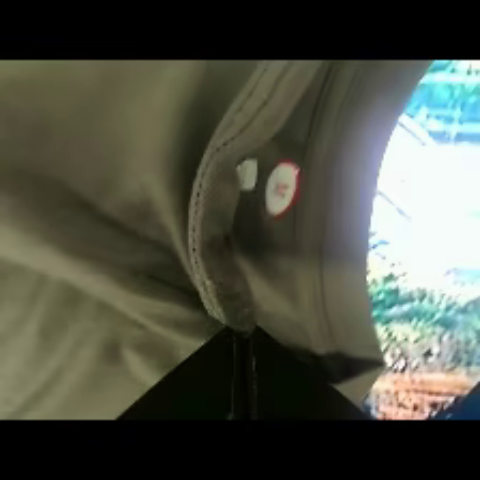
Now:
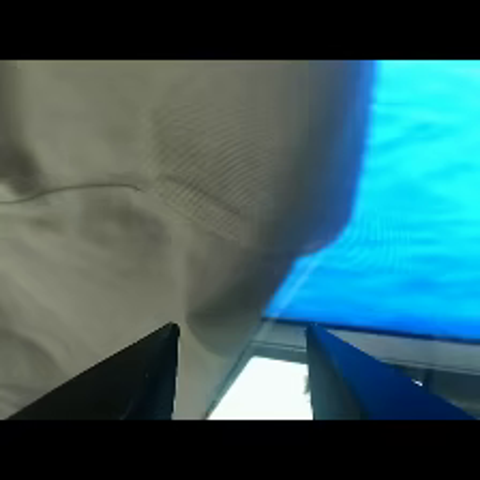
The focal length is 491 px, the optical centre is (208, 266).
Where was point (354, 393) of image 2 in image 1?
on the gripper
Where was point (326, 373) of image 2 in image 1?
on the gripper
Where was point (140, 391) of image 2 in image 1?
on the gripper
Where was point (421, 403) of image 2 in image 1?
on the gripper
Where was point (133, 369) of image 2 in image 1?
on the gripper
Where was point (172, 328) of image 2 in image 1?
on the gripper
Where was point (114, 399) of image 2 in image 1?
on the gripper
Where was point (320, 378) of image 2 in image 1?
on the gripper
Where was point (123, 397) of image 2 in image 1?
on the gripper
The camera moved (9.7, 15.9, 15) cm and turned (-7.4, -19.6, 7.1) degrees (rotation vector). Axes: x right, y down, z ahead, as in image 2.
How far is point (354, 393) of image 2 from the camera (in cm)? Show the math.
Same point in image 1: it moves with the camera, so can't triangulate
Depth ≈ 12.0 cm
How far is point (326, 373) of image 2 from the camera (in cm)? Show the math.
Same point in image 1: it moves with the camera, so can't triangulate
Depth ≈ 14.1 cm
